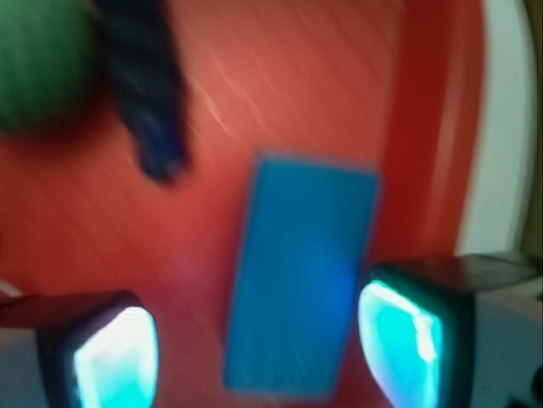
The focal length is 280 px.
What depth does the camera see the red tray near (280, 93) at in m? Tell me briefly.
Answer:
It's roughly 0.087 m from the lens.
What's the depth of pixel (287, 112) in this frame in m? Tell me briefly.
Answer:
The camera is 0.087 m from pixel (287, 112).
How far away does pixel (533, 108) sit from the point where this was shot in m? Tell me briefly.
Answer:
It's 0.087 m away.
Compute the depth of pixel (312, 129) in camera coordinates. I need it in m. Tell me briefly.
Answer:
I'd estimate 0.088 m.
From the camera's point of view, is pixel (501, 221) more than 0.043 m away?
Answer:
Yes
Tell me the distance between pixel (312, 129) and pixel (501, 221). I need it in m. Tell me briefly.
Answer:
About 0.074 m apart.
How far back from the lens is pixel (350, 55) in m? Tell me briefly.
Answer:
Somewhere near 0.087 m.
